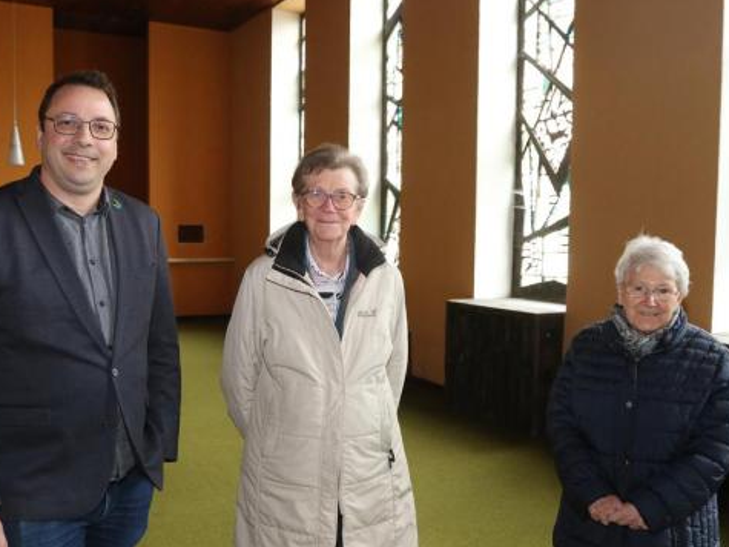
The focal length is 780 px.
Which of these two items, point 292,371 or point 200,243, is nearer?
point 292,371

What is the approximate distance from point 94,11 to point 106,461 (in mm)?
9940

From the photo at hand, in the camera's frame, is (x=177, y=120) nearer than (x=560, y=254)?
No

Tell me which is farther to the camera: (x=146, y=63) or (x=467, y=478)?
(x=146, y=63)

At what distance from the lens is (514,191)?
20.3 feet

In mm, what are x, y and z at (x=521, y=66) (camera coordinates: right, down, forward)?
(1231, -1622, 6121)

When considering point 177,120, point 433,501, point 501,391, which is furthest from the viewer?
point 177,120

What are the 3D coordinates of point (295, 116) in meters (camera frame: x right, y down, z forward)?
(-0.90, -2.05, 10.19)

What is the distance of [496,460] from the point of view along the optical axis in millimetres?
4635

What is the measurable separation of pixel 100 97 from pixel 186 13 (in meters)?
9.40

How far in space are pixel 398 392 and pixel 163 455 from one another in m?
0.76

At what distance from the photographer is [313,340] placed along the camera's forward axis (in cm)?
190

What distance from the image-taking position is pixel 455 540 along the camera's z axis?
11.2ft

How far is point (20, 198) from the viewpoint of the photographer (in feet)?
5.19

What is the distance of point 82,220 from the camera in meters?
1.69

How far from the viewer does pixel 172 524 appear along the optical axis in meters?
3.59

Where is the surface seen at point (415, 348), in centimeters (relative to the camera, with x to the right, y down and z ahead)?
(45, 67, 696)

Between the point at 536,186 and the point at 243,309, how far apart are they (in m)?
4.41

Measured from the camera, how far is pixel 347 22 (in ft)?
26.4

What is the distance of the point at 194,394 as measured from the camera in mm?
6498

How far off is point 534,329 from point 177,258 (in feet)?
23.4

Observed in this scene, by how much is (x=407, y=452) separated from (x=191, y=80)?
25.8 ft

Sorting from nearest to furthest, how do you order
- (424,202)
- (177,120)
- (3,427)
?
(3,427), (424,202), (177,120)
